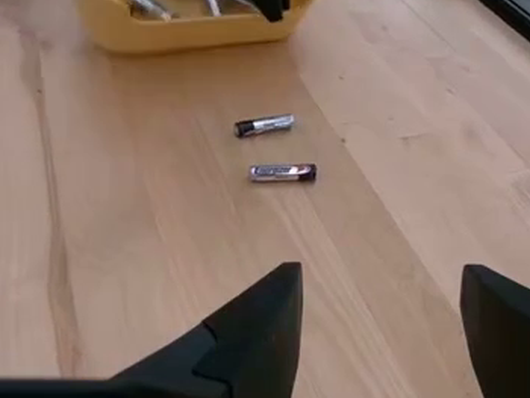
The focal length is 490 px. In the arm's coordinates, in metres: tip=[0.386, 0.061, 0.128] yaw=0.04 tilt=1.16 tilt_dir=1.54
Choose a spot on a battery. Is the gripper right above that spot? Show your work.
Battery: pixel (280, 171)
Where the gripper would land: below the image
Gap right in the image ≈ -0.030 m
Gap up in the image ≈ 0.169 m
Image right, in the arm's axes = (cos(yaw), sin(yaw)) = (cos(0.04), sin(0.04)) = (0.999, 0.040)
Image up, in the arm's axes = (-sin(yaw), cos(yaw)) = (-0.040, 0.999)
Move = gap right · image right + gap up · image up = -0.030 · (0.999, 0.040) + 0.169 · (-0.040, 0.999) = (-0.037, 0.168) m
Goal = tip + move = (0.386, 0.061) + (-0.037, 0.168) = (0.349, 0.229) m
Distance to move = √((-0.037)² + 0.168²) = 0.172 m
Lined up (within 0.02 m)? 0.172 ≥ 0.02, so no
